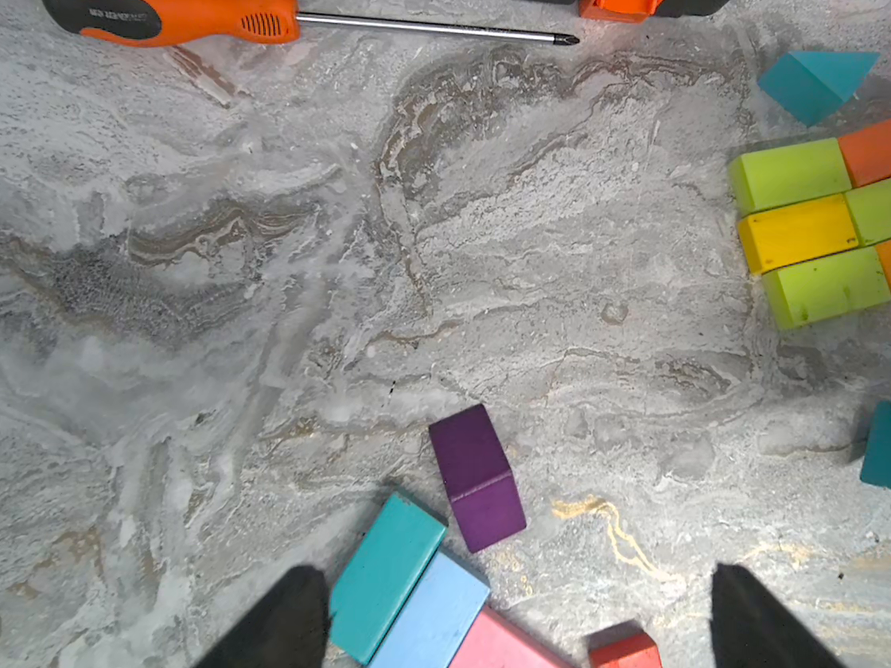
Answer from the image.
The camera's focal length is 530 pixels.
Input: What left-right shift would put the TCP in line with the orange-handled screwdriver at [166, 6]? Give it in inches.
Output: left: 6.5 inches
Input: What's the along-axis gap between the gripper tips and the orange-handled screwdriver at [166, 6]? Give it in inches.
Output: about 8.6 inches
Input: Homework: in the wrist camera image, how far above or below the gripper axis is the orange-handled screwdriver at [166, 6]? Give it in inches.
Output: up: 3.5 inches
